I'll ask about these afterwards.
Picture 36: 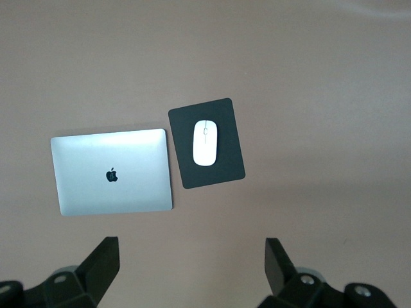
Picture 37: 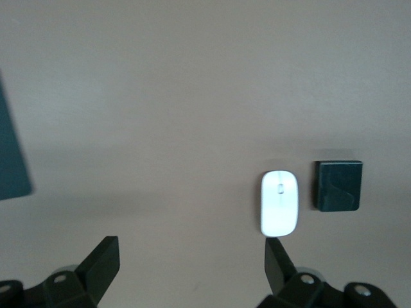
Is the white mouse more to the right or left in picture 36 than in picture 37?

Left

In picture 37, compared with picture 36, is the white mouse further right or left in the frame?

Right

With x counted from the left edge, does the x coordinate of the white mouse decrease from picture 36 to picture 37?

No

